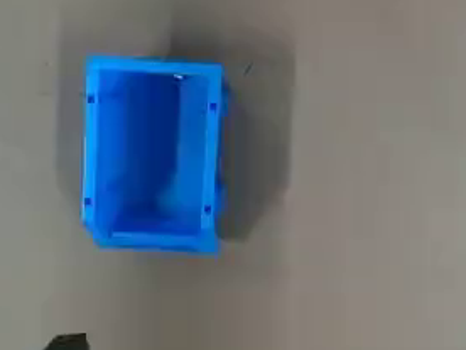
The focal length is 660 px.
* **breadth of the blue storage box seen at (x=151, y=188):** 11.2 centimeters
